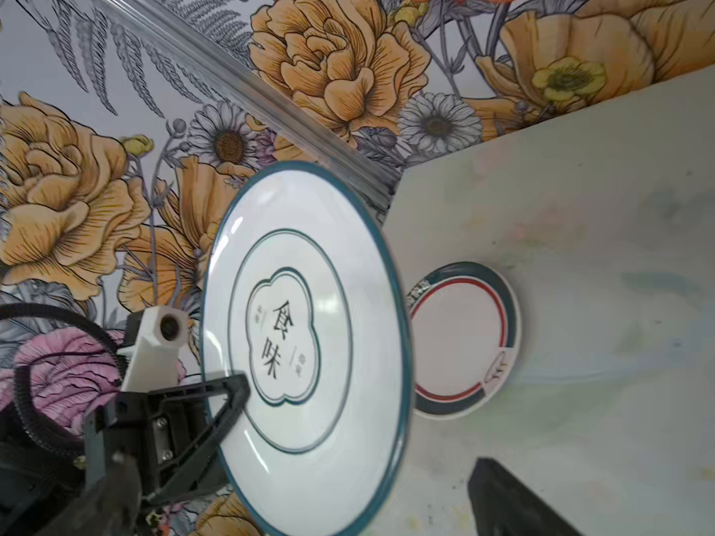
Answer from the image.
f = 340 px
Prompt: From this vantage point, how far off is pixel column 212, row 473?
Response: about 8.4 in

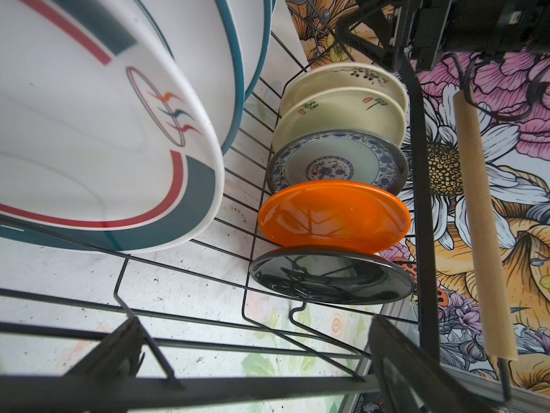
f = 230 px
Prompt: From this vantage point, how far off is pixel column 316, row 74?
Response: about 10.1 in

